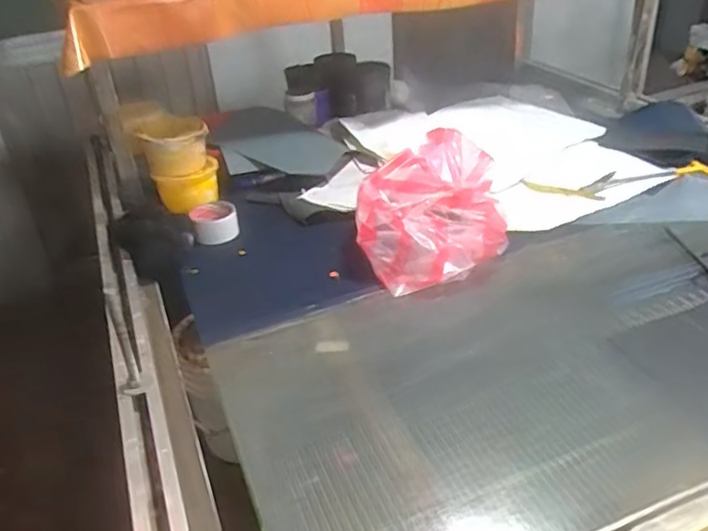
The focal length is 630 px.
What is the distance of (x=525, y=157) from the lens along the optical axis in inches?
51.13

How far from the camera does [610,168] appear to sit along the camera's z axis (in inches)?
51.91

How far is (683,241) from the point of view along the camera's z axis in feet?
3.499

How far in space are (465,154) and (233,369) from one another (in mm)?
510

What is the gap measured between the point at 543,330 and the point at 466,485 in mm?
289

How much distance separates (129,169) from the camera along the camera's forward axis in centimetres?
125.4

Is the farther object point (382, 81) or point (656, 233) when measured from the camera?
point (382, 81)

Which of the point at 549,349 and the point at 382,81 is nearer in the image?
the point at 549,349

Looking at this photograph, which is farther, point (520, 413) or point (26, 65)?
point (26, 65)

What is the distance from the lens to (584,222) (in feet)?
3.797

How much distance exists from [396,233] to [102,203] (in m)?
0.644

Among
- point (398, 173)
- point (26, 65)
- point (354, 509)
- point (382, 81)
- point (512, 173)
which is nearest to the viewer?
point (354, 509)

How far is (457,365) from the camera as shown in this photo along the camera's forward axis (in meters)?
0.835

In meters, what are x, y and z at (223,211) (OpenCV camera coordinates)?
(-0.248, -0.103, 1.200)

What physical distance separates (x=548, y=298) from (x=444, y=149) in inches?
12.08

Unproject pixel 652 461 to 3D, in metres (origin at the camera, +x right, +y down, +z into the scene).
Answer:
(0.324, 0.213, 0.685)

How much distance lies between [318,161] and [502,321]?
25.40 inches

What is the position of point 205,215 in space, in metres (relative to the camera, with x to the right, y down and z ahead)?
(-0.282, -0.095, 1.198)

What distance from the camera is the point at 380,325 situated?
0.943 m

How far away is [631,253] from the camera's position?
1.034m

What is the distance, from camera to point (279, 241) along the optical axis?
3.858 feet

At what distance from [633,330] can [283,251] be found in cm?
60.0

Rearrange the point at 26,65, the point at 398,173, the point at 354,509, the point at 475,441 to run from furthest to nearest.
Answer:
the point at 26,65
the point at 398,173
the point at 475,441
the point at 354,509
